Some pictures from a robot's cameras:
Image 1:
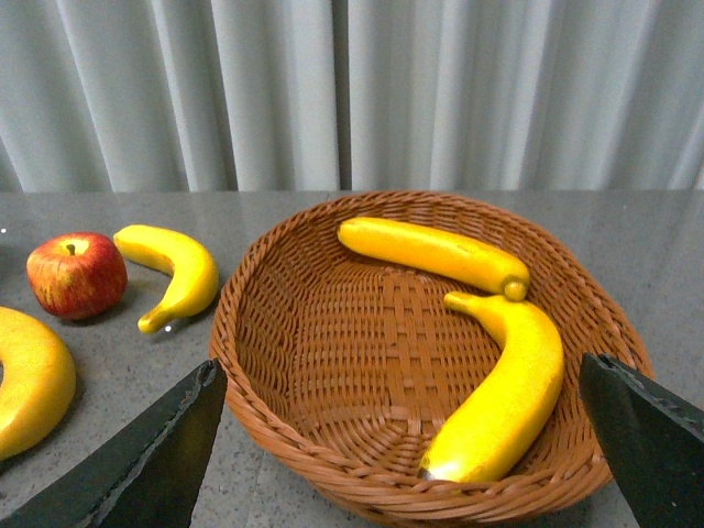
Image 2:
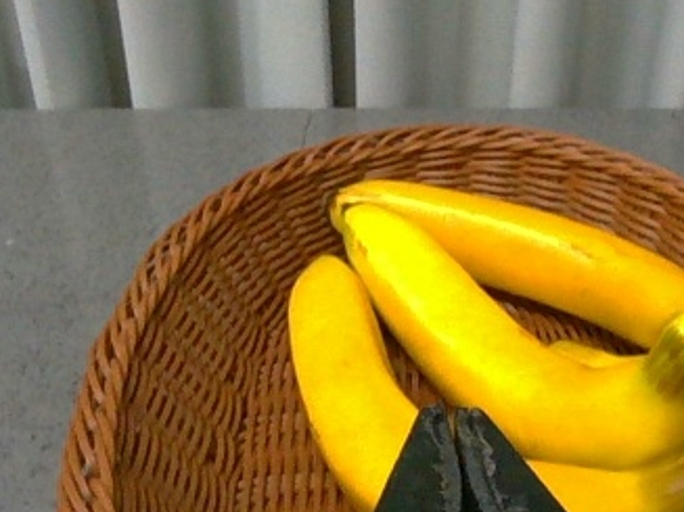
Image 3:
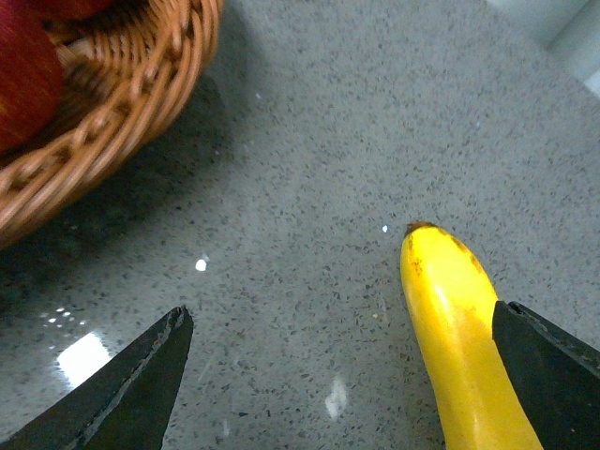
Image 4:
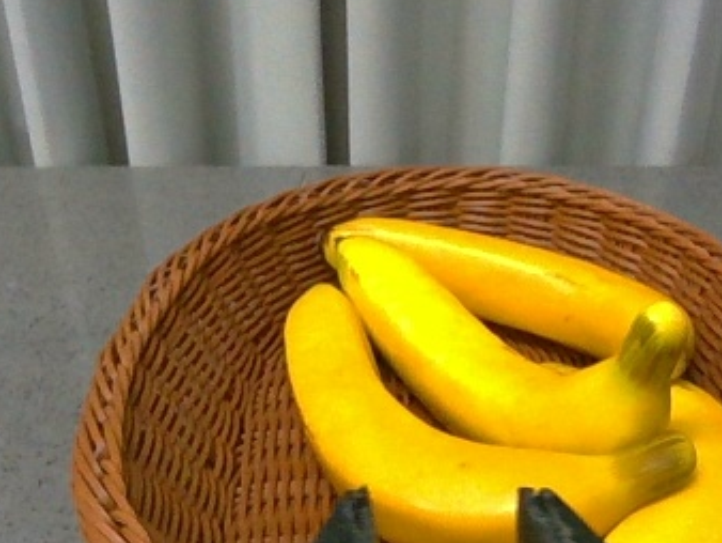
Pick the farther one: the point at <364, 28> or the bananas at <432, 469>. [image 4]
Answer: The point at <364, 28> is the more distant one.
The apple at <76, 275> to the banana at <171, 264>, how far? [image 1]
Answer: Straight line: 0.084 m.
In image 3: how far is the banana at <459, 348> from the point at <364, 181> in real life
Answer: 0.104 m or so.
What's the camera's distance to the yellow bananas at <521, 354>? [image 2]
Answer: Approximately 0.298 m.
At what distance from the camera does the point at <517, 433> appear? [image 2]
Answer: Close to 0.279 m.
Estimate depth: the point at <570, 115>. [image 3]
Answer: I'd estimate 0.259 m.
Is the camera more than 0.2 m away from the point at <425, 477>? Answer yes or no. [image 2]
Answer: No.
